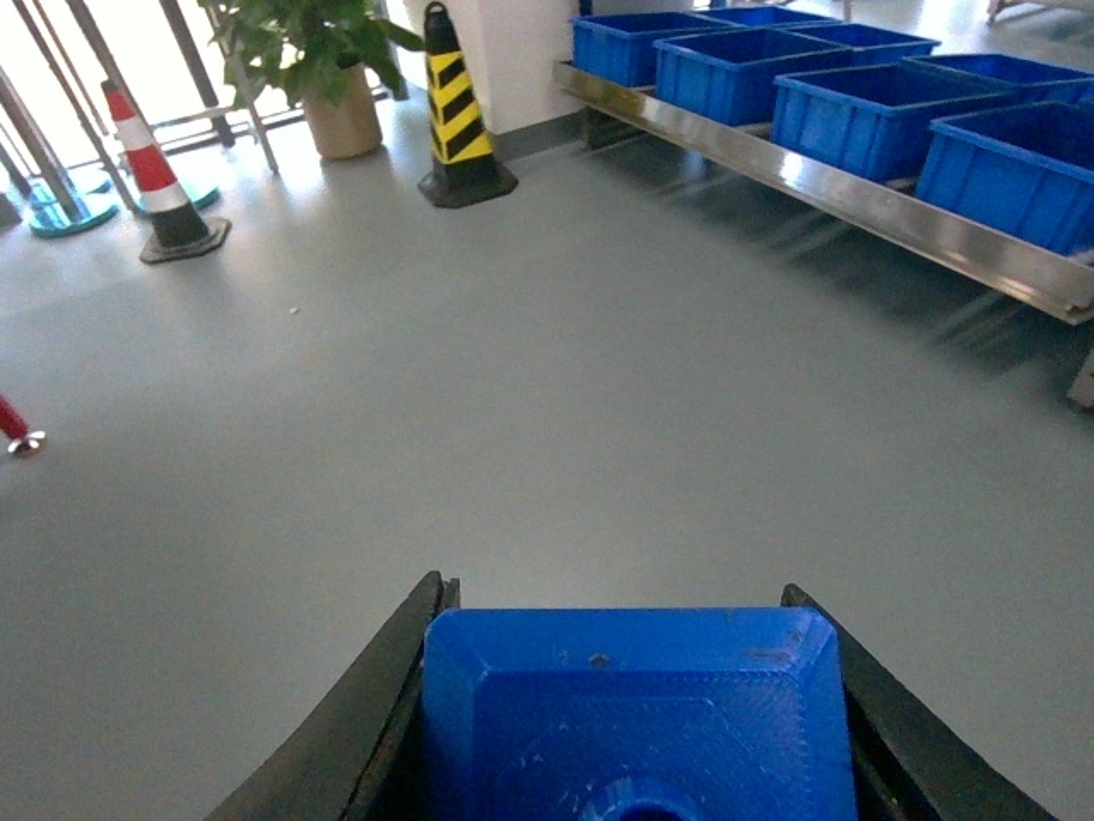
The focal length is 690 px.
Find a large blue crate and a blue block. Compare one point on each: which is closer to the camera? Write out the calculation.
Large blue crate: at (1012, 170), depth ≈ 131.5 cm
Blue block: at (568, 714), depth ≈ 6.7 cm
Comparison: 6.7 < 131.5
Closer: blue block
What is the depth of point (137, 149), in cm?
223.4
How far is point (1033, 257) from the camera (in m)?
1.303
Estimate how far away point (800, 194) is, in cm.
172.9
